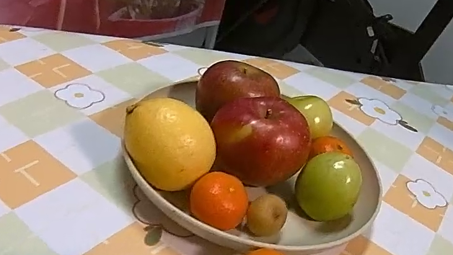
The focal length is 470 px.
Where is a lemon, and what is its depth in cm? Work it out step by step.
Location: (170, 144)
Opposite edges: (141, 99), (195, 180)
Span in pixels = √((195 − 141)² + (180 − 99)²) = 97 px
Physical span ≈ 6.1 cm
Distance = focal length × physical span ÷ span in pixels = 470 × 6.1 ÷ 97 = 29.6 cm
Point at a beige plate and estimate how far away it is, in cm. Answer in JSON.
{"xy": [365, 219], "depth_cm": 30.5}
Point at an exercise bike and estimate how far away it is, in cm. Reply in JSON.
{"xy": [365, 4], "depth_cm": 105.8}
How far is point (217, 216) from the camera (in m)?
0.28
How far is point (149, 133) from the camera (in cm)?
28.0
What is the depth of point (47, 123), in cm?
35.0
